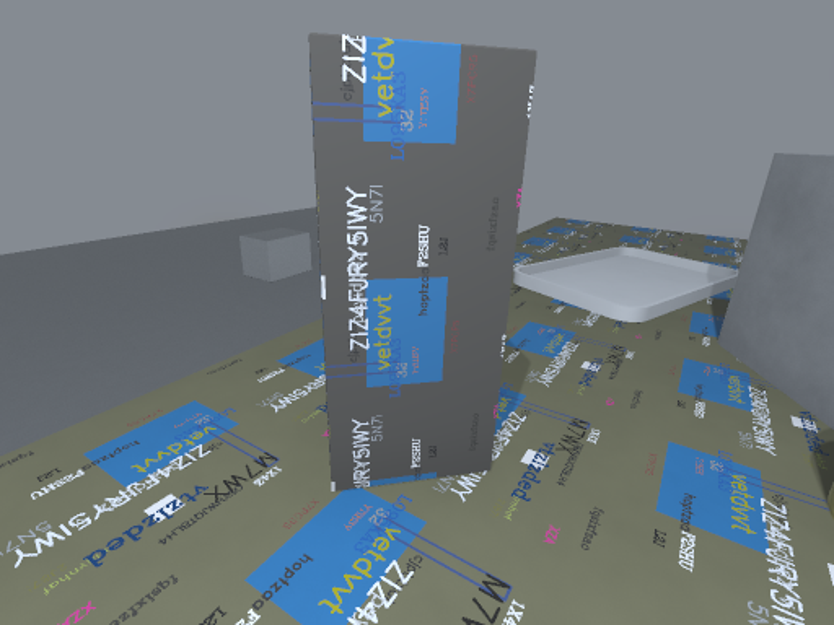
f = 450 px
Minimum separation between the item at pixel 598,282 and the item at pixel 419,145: 27.2 centimetres
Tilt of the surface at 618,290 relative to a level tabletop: 0°
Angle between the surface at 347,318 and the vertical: 0°
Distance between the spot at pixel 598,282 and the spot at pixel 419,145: 51.0 centimetres
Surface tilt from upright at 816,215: 0°
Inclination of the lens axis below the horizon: 21°
